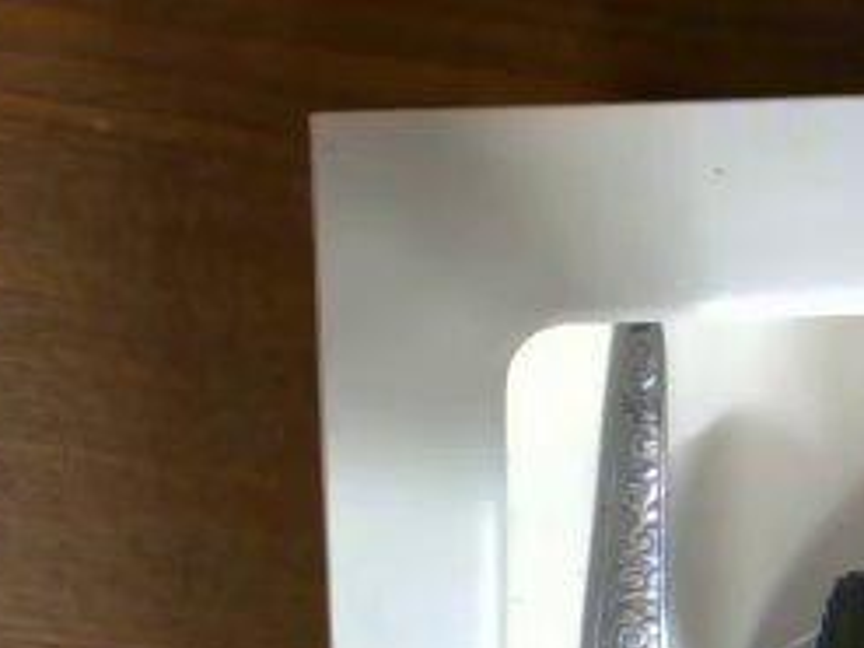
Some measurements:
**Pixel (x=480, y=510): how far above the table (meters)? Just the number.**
0.049

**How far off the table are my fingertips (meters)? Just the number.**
0.068

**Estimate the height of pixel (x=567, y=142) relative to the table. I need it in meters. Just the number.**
0.049

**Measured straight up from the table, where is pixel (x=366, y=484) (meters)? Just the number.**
0.049

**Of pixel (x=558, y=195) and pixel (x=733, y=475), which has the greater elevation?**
pixel (x=558, y=195)

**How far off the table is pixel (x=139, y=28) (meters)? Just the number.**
0.000

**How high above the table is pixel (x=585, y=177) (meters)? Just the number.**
0.049

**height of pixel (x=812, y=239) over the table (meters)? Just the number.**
0.048

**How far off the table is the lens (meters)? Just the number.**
0.155

